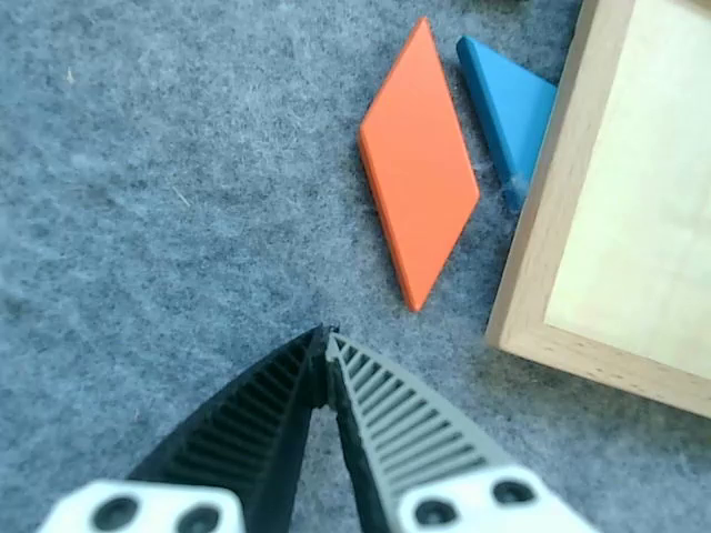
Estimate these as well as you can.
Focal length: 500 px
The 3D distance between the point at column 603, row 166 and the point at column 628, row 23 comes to 3.5 centimeters.
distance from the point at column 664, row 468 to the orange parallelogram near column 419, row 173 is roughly 10.7 centimeters
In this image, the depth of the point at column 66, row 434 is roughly 12.4 centimeters.
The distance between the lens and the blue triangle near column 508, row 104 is 13.0 centimeters.
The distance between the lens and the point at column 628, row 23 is 12.7 centimeters.
